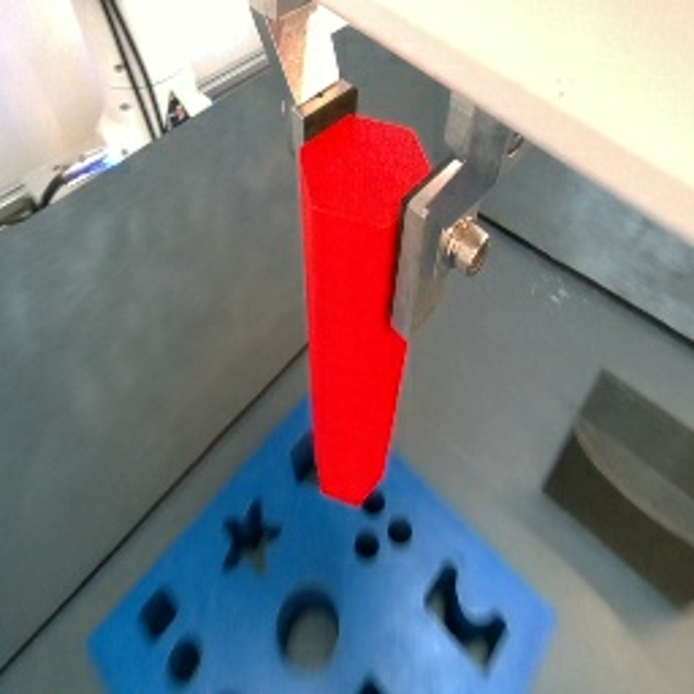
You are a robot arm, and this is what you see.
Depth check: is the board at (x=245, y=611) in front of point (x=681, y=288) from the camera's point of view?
yes

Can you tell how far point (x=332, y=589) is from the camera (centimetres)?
about 29.8 centimetres

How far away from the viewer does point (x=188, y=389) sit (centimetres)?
about 39.8 centimetres

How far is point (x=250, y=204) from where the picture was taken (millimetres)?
about 437 millimetres

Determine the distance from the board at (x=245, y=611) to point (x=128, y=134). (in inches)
about 17.2 inches

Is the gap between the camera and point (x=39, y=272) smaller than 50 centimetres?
yes

